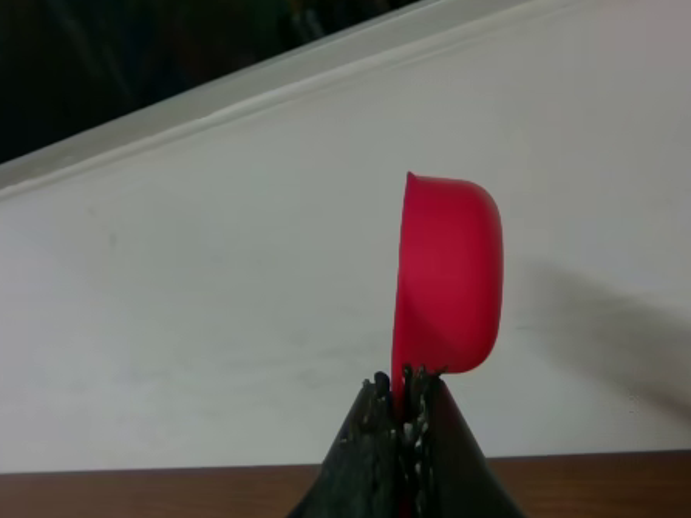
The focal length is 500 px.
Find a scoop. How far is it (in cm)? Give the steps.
Location: (449, 294)
Edges: (398, 291), (499, 298)
Apparent span = sqrt((499 - 398)^2 + (298 - 291)^2) = 101 px
Physical span: about 2.2 cm
Depth = focal length * physical span / apparent span = 500 * 2.2 / 101 = 10.9 cm
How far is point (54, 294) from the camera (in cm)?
49.3
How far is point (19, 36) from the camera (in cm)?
127.5
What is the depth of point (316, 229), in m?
0.383
